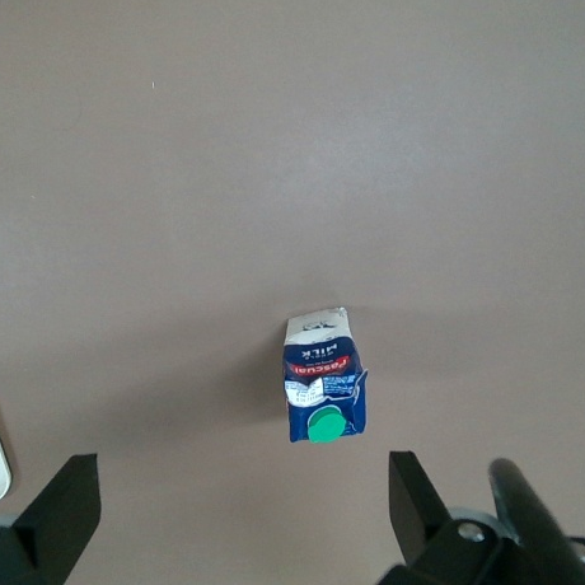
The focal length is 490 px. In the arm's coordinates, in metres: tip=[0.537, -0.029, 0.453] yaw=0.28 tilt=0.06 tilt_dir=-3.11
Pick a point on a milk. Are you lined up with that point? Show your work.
Milk: pixel (324, 383)
Where the gripper would land: (285, 292)
Error right in the image: about 0.039 m
Error up in the image: about -0.056 m
Image right, in the arm's axes = (cos(yaw), sin(yaw)) = (cos(0.28), sin(0.28)) = (0.961, 0.276)
Image up, in the arm's axes = (-sin(yaw), cos(yaw)) = (-0.276, 0.961)
Move = error right * image right + error up * image up = 0.039 * (0.961, 0.276) + (-0.056) * (-0.276, 0.961) = (0.053, -0.043) m
Goal = tip + move = (0.537, -0.029) + (0.053, -0.043) = (0.590, -0.072) m
Distance to move = sqrt(0.053^2 + (-0.043)^2) = 0.068 m
Lined up (within 0.02 m)? 0.068 >= 0.02, so no
